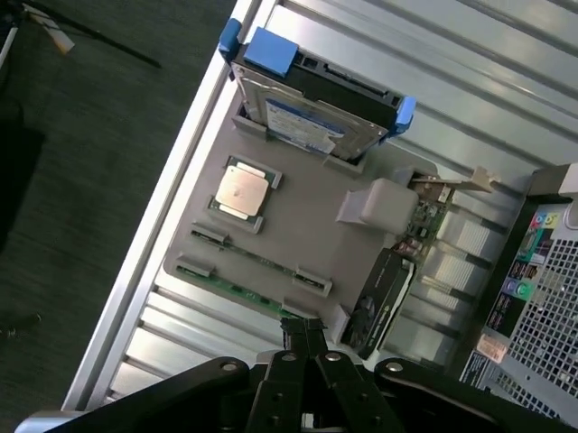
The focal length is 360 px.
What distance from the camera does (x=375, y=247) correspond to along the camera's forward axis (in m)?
0.357

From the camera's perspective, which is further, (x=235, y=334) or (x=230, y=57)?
(x=235, y=334)

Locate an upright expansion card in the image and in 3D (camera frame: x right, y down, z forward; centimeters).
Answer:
(383, 298), at (7.7, 6.3, 28.7)

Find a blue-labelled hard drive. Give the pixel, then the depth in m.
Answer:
(312, 113), 0.231 m

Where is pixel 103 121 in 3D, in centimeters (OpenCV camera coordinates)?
(-62.1, -33.4, 118.5)

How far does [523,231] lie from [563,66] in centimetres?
17.8

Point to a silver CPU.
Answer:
(242, 191)

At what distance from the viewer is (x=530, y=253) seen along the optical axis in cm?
33.1

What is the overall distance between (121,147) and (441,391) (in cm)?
128.3

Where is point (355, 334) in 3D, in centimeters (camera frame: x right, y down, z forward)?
(5.9, 9.9, 31.0)

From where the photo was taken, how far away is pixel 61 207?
1181 mm

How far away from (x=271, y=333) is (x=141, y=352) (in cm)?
13.6

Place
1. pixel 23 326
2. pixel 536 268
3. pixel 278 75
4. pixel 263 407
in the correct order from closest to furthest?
pixel 263 407
pixel 278 75
pixel 536 268
pixel 23 326

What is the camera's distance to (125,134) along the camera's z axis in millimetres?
1187

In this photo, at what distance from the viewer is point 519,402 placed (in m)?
0.291

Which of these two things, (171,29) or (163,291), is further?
(171,29)

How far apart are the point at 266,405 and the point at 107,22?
1446 mm

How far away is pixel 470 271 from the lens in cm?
36.7

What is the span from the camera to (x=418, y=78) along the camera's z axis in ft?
1.189

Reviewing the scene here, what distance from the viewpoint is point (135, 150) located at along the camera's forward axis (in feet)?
3.898
